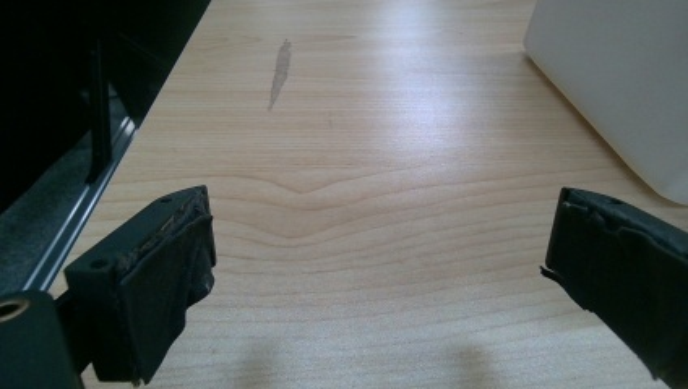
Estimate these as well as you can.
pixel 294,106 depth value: 20.5 centimeters
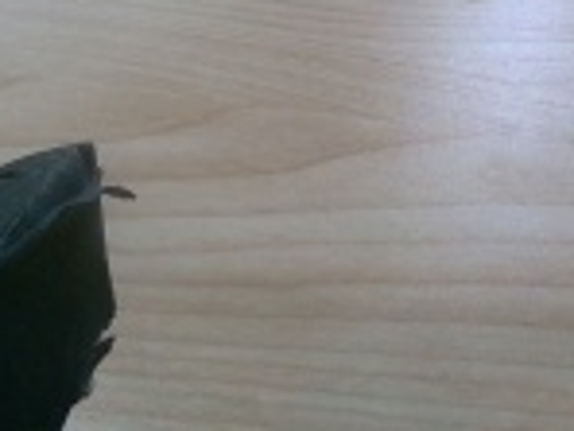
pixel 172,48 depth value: 21.7 centimeters
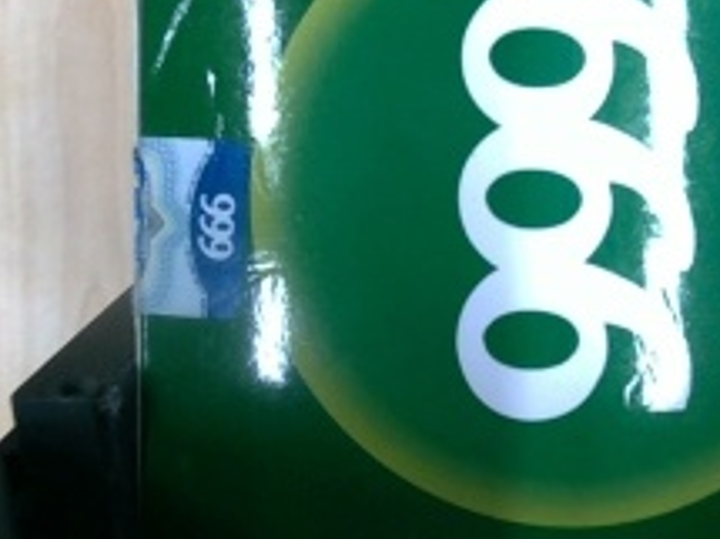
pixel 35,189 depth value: 30.0 centimeters
